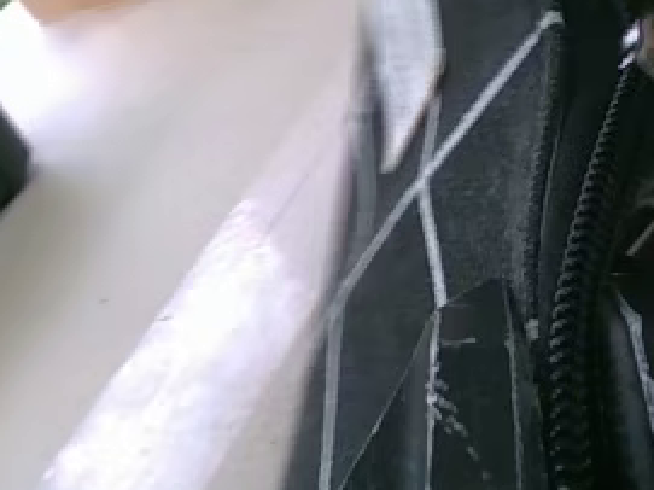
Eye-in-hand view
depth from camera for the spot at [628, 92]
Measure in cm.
8.6cm.
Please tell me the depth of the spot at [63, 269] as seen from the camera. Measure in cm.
30.6cm.
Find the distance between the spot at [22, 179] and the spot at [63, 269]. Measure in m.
0.081m.
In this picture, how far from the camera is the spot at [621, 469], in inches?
2.6in.
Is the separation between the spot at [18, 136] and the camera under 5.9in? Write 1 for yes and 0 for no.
0
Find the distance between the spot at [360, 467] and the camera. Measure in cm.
6.9cm.
